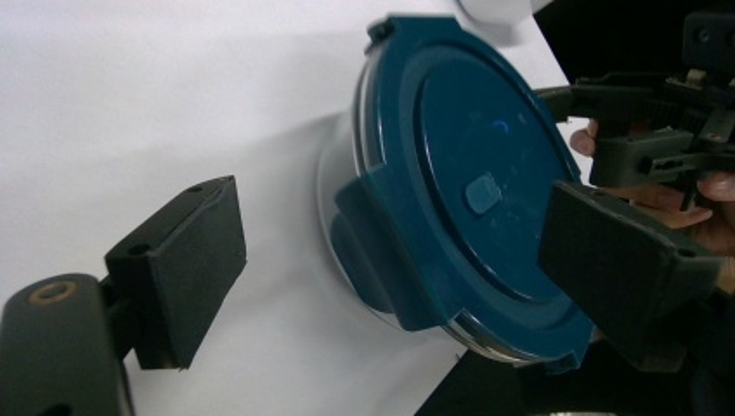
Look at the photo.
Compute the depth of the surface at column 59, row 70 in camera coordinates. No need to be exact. around 13 cm
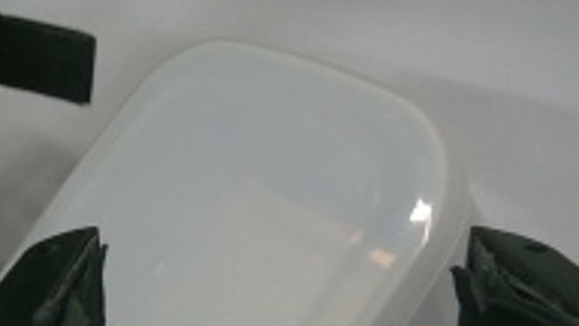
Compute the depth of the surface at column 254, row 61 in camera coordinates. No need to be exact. around 17 cm
